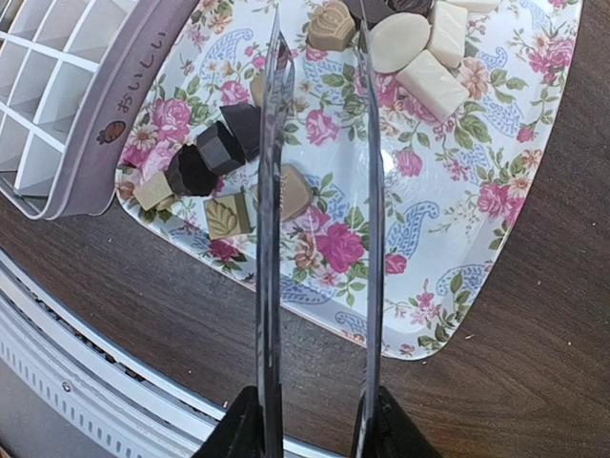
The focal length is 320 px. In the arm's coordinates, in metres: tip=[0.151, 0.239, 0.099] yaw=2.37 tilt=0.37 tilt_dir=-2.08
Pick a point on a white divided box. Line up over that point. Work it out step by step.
White divided box: at (67, 64)
Going straight down, the gripper lands at: (328, 324)
Offset right in the picture: about -0.145 m
Offset up in the picture: about 0.149 m
Picture right, in the arm's axes = (cos(yaw), sin(yaw)) = (cos(2.37), sin(2.37)) = (-0.717, 0.697)
Picture up, in the arm's axes = (-sin(yaw), cos(yaw)) = (-0.697, -0.717)
Move = offset right * picture right + offset up * picture up = -0.145 * (-0.717, 0.697) + 0.149 * (-0.697, -0.717) = (0.000, -0.208) m
Goal = tip + move = (0.151, 0.239) + (0.000, -0.208) = (0.151, 0.031) m
Length of the move = sqrt(0.000^2 + (-0.208)^2) = 0.208 m
Already lined up (within 0.02 m)? 0.208 >= 0.02, so no
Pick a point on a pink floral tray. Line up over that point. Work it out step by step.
Pink floral tray: at (460, 174)
Going straight down, the gripper lands at: (328, 324)
Offset right in the picture: about 0.073 m
Offset up in the picture: about 0.077 m
Picture right, in the arm's axes = (cos(yaw), sin(yaw)) = (cos(2.37), sin(2.37)) = (-0.717, 0.697)
Picture up, in the arm's axes = (-sin(yaw), cos(yaw)) = (-0.697, -0.717)
Move = offset right * picture right + offset up * picture up = 0.073 * (-0.717, 0.697) + 0.077 * (-0.697, -0.717) = (-0.106, -0.004) m
Goal = tip + move = (0.151, 0.239) + (-0.106, -0.004) = (0.045, 0.235) m
Length of the move = sqrt((-0.106)^2 + (-0.004)^2) = 0.106 m
Already lined up (within 0.02 m)? 0.106 >= 0.02, so no
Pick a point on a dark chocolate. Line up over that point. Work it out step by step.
Dark chocolate: at (221, 152)
Going straight down, the gripper lands at: (328, 324)
Offset right in the picture: about -0.049 m
Offset up in the picture: about 0.088 m
Picture right, in the arm's axes = (cos(yaw), sin(yaw)) = (cos(2.37), sin(2.37)) = (-0.717, 0.697)
Picture up, in the arm's axes = (-sin(yaw), cos(yaw)) = (-0.697, -0.717)
Move = offset right * picture right + offset up * picture up = -0.049 * (-0.717, 0.697) + 0.088 * (-0.697, -0.717) = (-0.026, -0.097) m
Goal = tip + move = (0.151, 0.239) + (-0.026, -0.097) = (0.125, 0.142) m
Length of the move = sqrt((-0.026)^2 + (-0.097)^2) = 0.100 m
Already lined up (within 0.02 m)? 0.100 >= 0.02, so no
